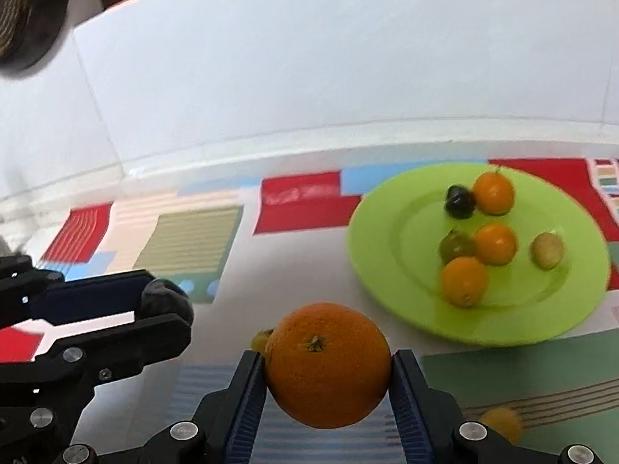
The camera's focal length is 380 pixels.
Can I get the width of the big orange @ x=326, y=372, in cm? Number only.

3.6

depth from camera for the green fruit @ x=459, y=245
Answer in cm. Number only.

26.6

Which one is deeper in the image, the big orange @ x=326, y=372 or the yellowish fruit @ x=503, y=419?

yellowish fruit

